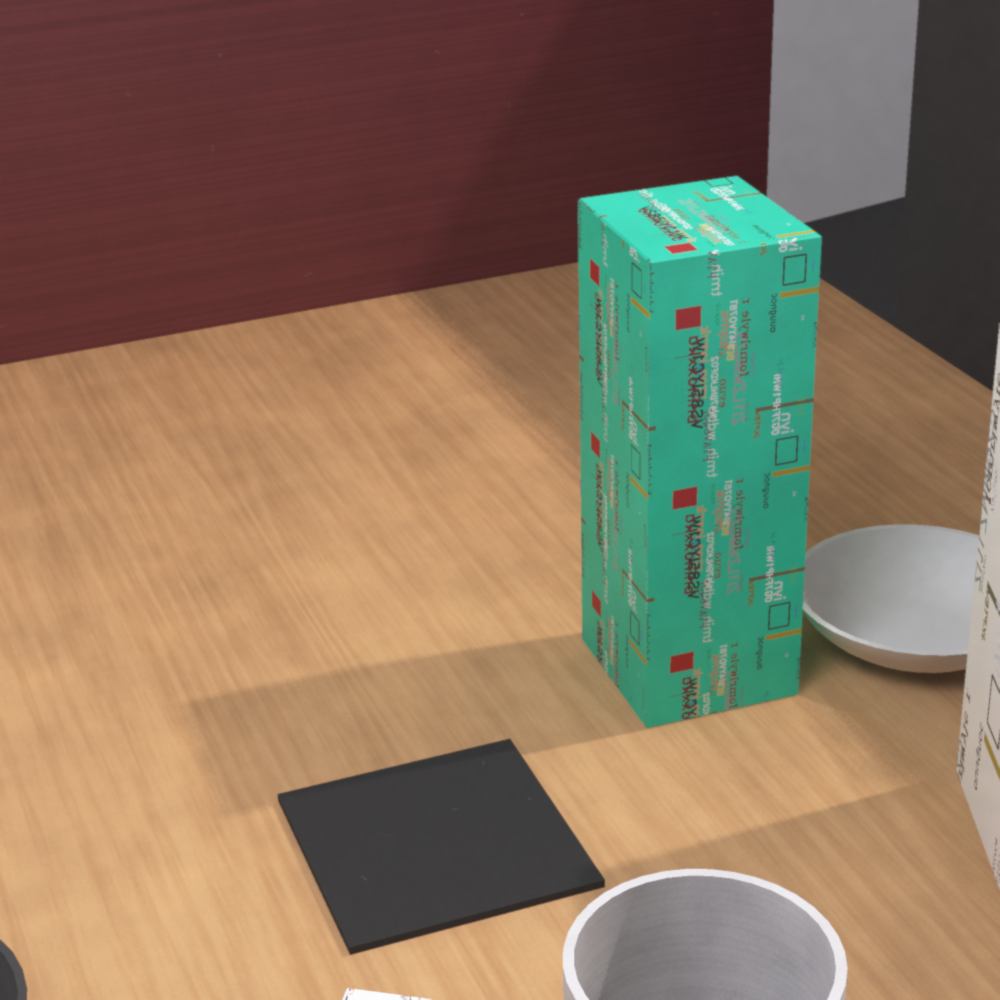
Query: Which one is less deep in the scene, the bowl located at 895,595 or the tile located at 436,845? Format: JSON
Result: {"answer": "tile"}
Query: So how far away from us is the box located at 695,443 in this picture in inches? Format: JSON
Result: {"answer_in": 30.2}
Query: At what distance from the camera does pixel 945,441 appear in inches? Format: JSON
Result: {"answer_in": 41.1}
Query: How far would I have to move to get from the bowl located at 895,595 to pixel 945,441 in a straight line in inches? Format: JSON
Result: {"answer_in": 6.7}
